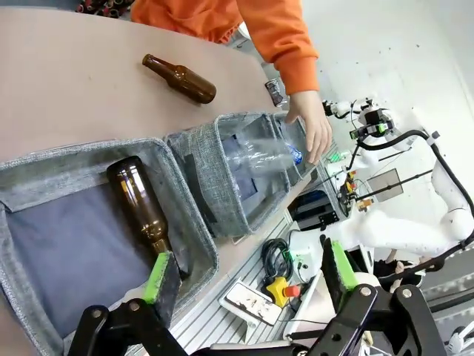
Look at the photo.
I'm curious how wide the brown bottle at column 180, row 77 is. A rough figure will do.
Answer:
54 mm
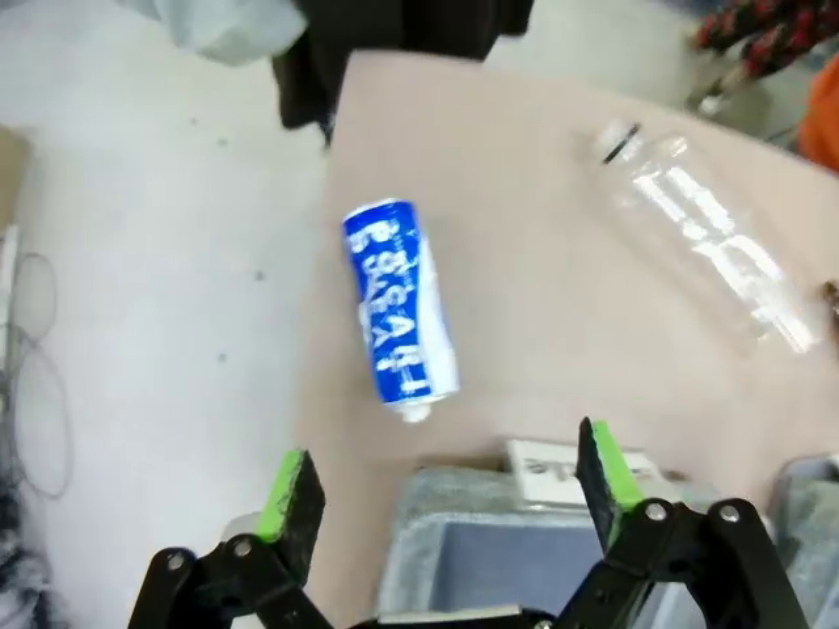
I'm curious how wide the blue can is. A rough figure will do.
Answer:
53 mm
